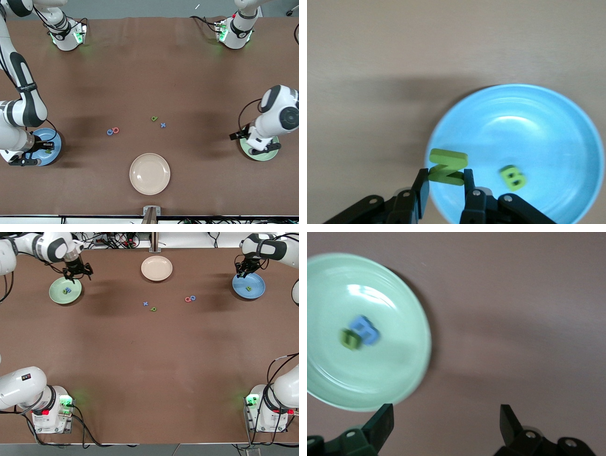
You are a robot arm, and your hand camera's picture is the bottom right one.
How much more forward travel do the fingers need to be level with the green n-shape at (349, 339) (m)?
0.083 m

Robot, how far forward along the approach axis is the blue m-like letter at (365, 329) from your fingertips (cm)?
8.3 cm

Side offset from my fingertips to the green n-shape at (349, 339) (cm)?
Left by 13.6 cm

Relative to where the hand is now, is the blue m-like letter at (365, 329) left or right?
Left

